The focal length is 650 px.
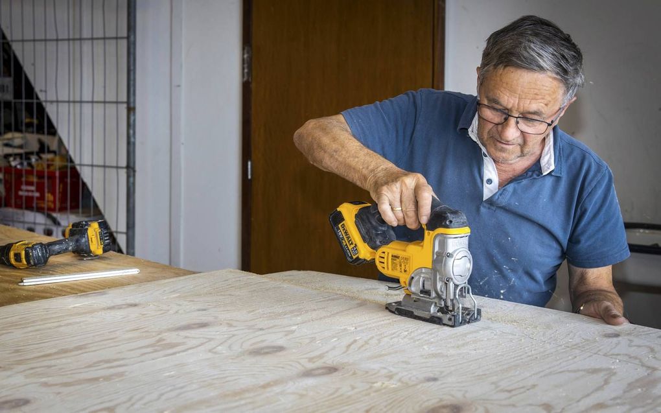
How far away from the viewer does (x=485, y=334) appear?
4.74ft

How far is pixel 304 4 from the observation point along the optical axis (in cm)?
378

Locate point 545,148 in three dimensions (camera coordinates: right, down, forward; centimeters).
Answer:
(65, -18, 197)

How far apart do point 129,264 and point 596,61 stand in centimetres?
232

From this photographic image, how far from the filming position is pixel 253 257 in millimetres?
4223

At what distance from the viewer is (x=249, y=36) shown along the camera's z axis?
4.07 metres

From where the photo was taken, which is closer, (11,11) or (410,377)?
(410,377)

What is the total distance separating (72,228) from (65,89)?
294cm

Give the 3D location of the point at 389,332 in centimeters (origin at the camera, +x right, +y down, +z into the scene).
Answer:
(13, 28, 144)

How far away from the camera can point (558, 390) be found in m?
1.12

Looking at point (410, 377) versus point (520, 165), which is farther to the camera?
point (520, 165)

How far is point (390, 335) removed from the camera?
1.42 metres

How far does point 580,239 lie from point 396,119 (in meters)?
0.70

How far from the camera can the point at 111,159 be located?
464 cm

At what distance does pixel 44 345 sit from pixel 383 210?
33.0 inches

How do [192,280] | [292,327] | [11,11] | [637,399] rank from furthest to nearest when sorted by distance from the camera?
[11,11] → [192,280] → [292,327] → [637,399]

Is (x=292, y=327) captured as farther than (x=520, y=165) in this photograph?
No

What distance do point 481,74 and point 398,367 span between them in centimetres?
102

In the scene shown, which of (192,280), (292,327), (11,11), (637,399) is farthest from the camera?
(11,11)

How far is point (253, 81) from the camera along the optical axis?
4.07 meters

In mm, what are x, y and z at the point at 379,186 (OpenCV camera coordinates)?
(128, -53, 1694)

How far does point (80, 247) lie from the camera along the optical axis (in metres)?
2.18

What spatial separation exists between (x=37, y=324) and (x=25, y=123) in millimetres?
3940
